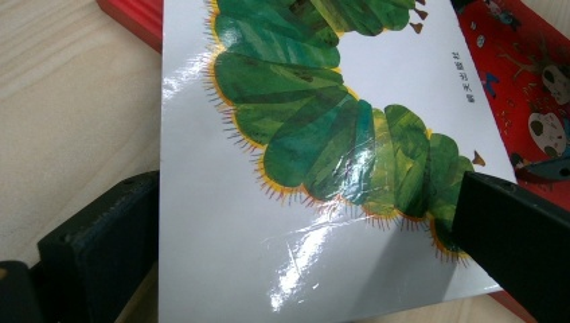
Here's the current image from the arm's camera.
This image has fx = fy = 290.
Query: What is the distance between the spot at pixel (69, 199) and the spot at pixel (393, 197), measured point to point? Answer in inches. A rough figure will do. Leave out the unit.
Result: 4
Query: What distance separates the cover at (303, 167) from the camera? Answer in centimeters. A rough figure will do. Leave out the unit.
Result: 8
